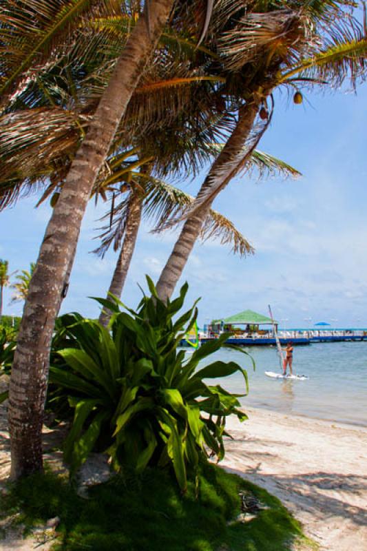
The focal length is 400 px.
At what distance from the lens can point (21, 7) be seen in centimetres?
509

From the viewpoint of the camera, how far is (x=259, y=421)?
8.67 m

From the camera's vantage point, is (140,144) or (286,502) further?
(140,144)

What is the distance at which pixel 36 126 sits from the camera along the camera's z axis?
13.4ft

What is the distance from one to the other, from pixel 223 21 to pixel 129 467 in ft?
20.0

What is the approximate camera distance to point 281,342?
5181 centimetres

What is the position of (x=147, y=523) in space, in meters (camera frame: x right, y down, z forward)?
(-0.23, 1.57, 2.54)

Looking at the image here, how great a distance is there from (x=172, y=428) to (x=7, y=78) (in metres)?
5.09

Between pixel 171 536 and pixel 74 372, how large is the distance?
156 centimetres

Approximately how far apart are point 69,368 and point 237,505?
183 cm

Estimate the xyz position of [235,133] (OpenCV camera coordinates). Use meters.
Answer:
(0.79, -2.17, 6.19)

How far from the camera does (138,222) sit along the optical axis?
29.4 feet

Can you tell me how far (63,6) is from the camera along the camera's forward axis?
4625mm

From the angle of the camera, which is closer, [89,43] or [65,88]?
[89,43]

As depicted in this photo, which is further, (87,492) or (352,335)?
(352,335)

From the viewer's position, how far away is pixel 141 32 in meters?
3.51

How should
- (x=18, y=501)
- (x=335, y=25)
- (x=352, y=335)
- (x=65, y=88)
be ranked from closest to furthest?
1. (x=18, y=501)
2. (x=335, y=25)
3. (x=65, y=88)
4. (x=352, y=335)

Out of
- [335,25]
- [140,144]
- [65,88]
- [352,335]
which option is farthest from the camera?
[352,335]

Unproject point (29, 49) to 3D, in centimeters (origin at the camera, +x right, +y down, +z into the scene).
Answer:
(-189, -277, 495)

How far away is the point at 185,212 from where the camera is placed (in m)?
5.32

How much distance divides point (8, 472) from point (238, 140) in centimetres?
516

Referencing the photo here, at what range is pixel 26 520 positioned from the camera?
2.39 metres

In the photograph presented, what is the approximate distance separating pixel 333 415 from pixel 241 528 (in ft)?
28.6
